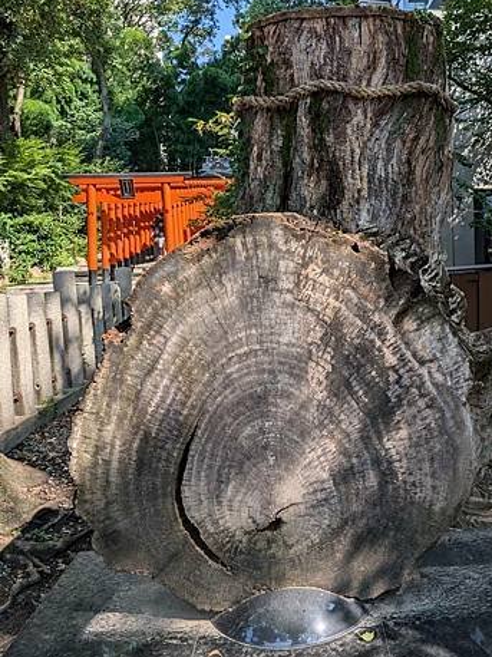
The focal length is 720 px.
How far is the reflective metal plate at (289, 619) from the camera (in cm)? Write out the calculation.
Edges: (213, 625), (365, 608)
True size ≈ 36.4 cm
Apparent size = √((365 - 213)² + (625 - 608)²) = 153 px
Depth = focal length · true size / apparent size = 720 · 36.4 / 153 = 171.3 cm
